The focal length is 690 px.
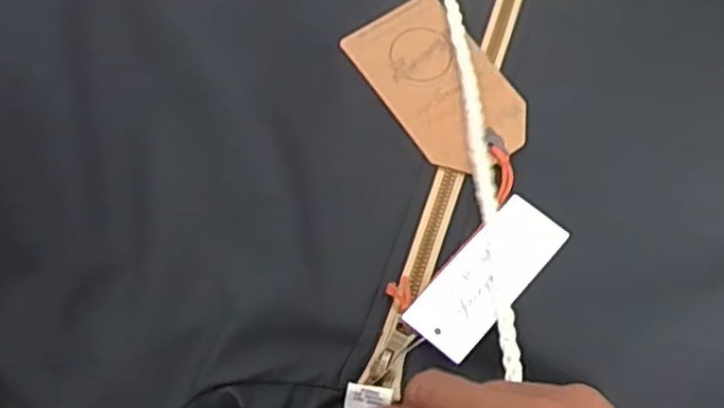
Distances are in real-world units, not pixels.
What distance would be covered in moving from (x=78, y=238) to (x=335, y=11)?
0.174 metres

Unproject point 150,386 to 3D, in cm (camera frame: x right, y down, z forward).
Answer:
(-9.1, 7.8, 29.7)

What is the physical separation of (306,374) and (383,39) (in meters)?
0.177

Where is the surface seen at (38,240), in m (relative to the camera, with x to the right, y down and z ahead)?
(-0.143, 0.017, 0.312)

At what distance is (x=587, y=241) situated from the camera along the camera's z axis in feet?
1.042

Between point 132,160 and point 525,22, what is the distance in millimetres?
210

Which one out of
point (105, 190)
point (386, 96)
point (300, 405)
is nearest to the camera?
point (300, 405)

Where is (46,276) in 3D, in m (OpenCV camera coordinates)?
(-0.139, 0.033, 0.310)

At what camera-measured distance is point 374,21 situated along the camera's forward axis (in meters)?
0.371

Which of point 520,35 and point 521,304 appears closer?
point 521,304

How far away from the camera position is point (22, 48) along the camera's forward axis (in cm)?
32.0

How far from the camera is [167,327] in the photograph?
0.303m

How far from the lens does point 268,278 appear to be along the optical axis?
304 mm

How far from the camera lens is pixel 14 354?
1.000ft

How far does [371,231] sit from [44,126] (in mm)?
155

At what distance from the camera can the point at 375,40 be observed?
366mm

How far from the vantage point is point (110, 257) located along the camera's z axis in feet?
1.028

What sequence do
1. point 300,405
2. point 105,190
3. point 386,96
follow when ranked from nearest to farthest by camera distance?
1. point 300,405
2. point 105,190
3. point 386,96

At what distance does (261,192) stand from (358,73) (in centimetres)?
8.4

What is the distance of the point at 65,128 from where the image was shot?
0.324 meters

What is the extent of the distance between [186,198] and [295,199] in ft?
0.163

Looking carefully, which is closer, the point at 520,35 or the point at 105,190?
the point at 105,190

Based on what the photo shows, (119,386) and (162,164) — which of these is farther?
(162,164)
